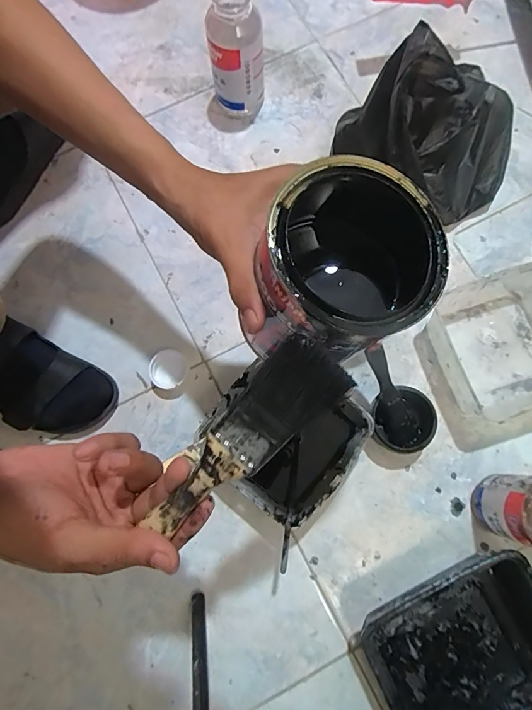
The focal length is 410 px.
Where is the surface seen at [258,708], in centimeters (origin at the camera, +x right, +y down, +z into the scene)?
(-0.9, 40.4, 44.9)

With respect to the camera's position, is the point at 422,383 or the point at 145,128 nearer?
the point at 145,128

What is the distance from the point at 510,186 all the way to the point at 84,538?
0.691m

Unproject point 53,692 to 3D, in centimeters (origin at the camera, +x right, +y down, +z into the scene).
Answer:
(-23.8, 38.0, 44.8)

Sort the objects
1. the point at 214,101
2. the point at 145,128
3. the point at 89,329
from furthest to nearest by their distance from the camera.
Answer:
the point at 214,101, the point at 89,329, the point at 145,128

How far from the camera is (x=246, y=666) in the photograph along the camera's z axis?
0.461 metres

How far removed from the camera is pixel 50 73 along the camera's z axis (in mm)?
312

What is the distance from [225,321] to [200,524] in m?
0.352

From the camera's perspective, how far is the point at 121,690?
0.453 meters

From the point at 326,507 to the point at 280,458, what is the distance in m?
0.087

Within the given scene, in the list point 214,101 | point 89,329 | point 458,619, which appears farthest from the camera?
point 214,101

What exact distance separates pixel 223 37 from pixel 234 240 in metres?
0.418

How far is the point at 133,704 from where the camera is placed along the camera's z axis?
1.471 ft

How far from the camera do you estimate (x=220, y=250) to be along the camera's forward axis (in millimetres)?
279

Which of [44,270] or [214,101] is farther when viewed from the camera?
[214,101]

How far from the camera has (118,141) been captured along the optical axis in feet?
1.014

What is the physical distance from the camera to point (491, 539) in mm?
486

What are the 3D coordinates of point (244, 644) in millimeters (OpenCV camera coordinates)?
(-25, 338, 463)

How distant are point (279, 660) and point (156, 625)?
0.493ft

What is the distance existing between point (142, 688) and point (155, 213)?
60.8 cm

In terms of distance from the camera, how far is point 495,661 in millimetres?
450

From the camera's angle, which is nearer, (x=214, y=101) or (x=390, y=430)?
(x=390, y=430)

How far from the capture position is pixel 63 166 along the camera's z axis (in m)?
0.623
